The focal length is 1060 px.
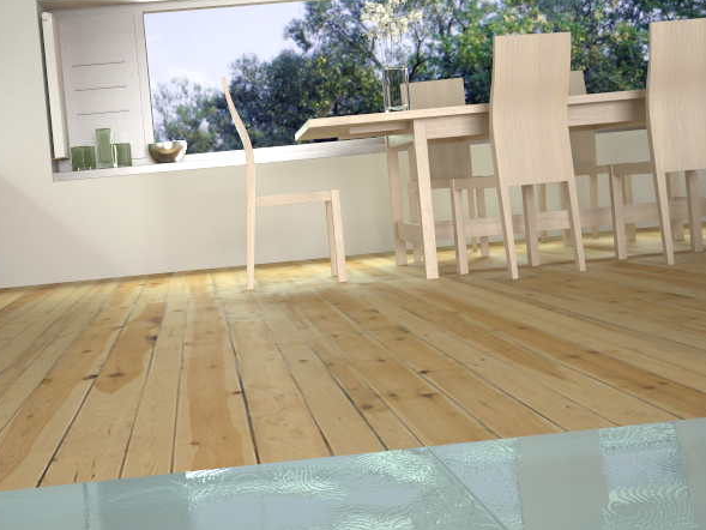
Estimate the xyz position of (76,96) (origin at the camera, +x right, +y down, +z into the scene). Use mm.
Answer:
(-1833, -1115, 6872)

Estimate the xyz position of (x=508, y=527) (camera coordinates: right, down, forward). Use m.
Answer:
(0.20, 0.34, 1.42)

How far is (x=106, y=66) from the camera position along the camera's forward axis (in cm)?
689

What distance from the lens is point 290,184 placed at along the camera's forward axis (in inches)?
266

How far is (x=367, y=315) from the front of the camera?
370 cm

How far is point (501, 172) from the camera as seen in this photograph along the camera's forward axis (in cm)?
455

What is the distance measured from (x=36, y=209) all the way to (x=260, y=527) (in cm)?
542

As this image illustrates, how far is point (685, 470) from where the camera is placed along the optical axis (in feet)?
5.32

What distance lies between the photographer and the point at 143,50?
274 inches

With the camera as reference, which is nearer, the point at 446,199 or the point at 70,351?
the point at 70,351

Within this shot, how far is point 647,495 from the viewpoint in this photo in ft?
4.97

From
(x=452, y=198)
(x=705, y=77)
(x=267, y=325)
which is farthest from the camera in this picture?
(x=452, y=198)

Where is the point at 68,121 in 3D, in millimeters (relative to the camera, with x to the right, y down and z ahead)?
(-1881, -948, 6876)

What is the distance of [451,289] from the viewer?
4333mm

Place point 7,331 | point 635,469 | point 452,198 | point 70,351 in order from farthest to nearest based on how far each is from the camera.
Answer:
point 452,198, point 7,331, point 70,351, point 635,469

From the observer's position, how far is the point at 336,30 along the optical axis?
7173 millimetres

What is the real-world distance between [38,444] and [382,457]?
73cm

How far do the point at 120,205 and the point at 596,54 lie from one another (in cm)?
343

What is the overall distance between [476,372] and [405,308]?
1.31 m

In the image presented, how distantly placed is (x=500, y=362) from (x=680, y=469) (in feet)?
3.26

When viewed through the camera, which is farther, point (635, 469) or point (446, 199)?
point (446, 199)

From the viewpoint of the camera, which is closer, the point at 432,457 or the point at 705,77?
the point at 432,457

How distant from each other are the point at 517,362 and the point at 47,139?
4.65 m
